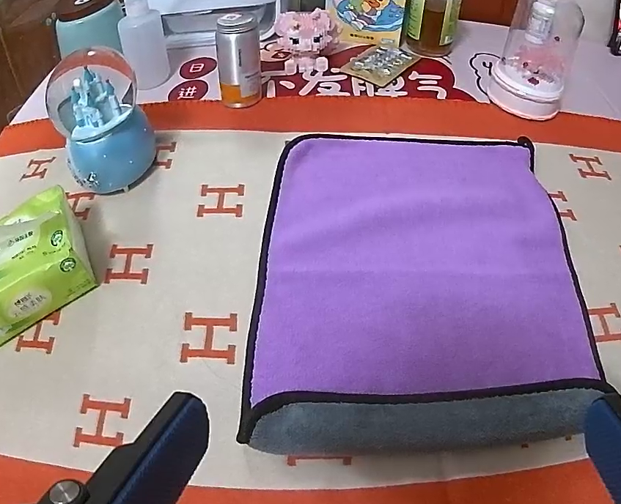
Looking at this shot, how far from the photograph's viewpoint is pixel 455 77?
1.955ft

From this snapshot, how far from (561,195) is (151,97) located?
54.0cm

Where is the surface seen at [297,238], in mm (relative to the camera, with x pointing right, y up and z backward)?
(-12, 12, -408)

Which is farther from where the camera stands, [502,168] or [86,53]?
[502,168]

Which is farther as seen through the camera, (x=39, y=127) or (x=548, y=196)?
(x=39, y=127)

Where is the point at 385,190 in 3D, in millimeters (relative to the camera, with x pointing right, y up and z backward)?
(73, 61, -440)

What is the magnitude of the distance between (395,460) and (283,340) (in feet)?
0.41

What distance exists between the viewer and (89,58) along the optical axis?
15.10 inches

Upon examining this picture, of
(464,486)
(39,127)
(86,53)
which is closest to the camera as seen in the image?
(464,486)

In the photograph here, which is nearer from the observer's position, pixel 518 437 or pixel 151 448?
pixel 151 448

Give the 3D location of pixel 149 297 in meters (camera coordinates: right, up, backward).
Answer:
(-0.144, -0.038, -0.382)

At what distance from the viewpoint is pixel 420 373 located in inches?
12.88

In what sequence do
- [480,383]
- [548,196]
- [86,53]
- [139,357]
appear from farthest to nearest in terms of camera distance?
[548,196] → [86,53] → [139,357] → [480,383]

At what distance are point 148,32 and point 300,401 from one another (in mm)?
507

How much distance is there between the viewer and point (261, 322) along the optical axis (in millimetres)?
359

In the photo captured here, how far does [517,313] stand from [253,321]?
0.22 m

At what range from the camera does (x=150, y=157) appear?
468 mm

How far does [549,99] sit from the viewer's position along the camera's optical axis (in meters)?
0.51

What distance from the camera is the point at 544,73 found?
1.643ft

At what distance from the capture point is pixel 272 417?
0.968ft

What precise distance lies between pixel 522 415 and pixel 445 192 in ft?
0.78

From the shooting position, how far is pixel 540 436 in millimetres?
283

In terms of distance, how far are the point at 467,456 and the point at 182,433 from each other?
257 mm
